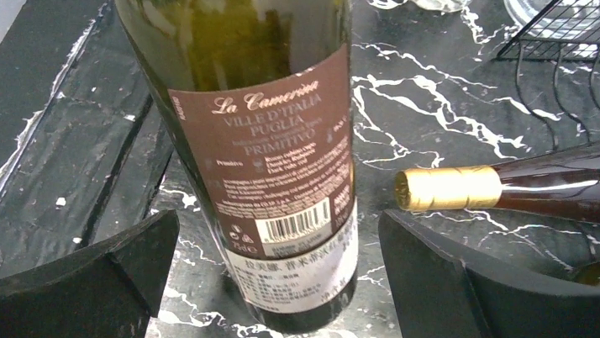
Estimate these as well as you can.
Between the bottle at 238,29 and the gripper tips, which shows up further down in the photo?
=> the gripper tips
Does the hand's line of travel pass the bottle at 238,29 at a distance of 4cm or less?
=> no
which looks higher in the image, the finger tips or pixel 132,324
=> the finger tips
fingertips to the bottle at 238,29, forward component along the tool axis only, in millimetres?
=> 6
